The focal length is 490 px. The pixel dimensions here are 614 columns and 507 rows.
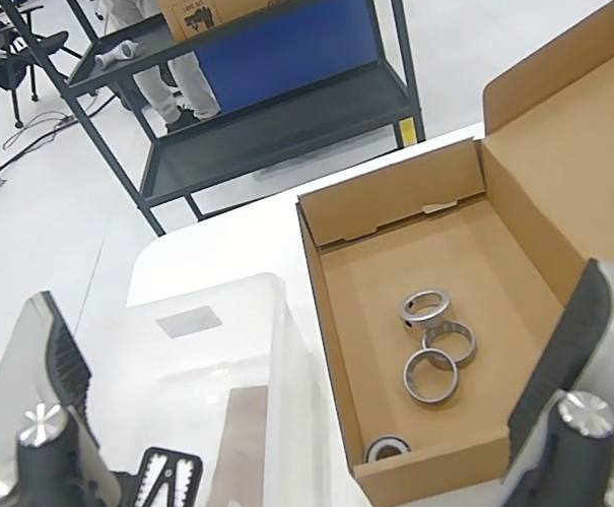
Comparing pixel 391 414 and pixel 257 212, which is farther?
pixel 257 212

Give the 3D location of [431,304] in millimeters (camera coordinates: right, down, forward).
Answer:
(128, 48, 477)

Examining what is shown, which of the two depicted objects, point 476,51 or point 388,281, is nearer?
point 388,281

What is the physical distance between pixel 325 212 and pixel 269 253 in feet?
0.32

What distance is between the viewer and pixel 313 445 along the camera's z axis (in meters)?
0.41

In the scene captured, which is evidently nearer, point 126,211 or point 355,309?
point 355,309

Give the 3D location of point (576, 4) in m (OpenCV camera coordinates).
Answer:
(1.314, -1.195, 2.323)

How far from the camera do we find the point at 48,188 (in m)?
2.73

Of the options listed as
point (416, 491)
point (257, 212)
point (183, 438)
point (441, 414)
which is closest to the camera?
point (416, 491)

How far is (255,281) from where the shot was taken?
0.44 meters

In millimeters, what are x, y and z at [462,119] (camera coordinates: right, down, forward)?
(634, -529, 1926)

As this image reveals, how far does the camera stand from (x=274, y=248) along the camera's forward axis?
0.61 metres

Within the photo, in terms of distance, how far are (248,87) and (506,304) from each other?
1.40 meters

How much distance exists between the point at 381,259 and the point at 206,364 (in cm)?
21.9

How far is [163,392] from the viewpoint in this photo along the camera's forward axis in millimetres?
500

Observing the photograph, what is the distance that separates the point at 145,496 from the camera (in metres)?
0.42

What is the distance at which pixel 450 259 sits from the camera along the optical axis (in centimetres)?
50.9

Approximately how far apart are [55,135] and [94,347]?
3298mm

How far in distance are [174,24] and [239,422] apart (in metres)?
0.98

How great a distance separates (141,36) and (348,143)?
3.011ft

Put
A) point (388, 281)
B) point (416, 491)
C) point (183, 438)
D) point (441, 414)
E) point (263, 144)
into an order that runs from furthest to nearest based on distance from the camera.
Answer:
point (263, 144) > point (388, 281) > point (183, 438) > point (441, 414) > point (416, 491)

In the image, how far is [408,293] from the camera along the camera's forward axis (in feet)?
1.63

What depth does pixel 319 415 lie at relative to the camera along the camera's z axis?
431mm
